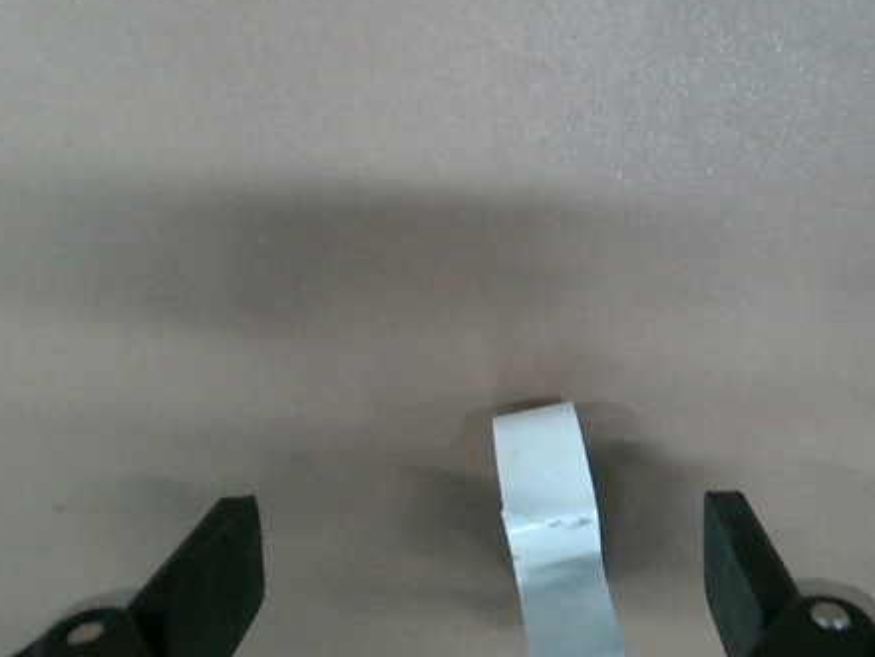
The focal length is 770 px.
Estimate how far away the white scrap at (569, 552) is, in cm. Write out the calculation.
Physical size ≈ 1.8 cm
Edges: (512, 564), (602, 546)
Size in pixels = √((602 - 512)² + (564 - 546)²) = 92 px
Distance from the camera = focal length · physical size / size in pixels = 770 · 1.8 / 92 = 15.1 cm
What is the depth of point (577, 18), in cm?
16.0
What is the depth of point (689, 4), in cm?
16.0
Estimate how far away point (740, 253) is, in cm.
16.5
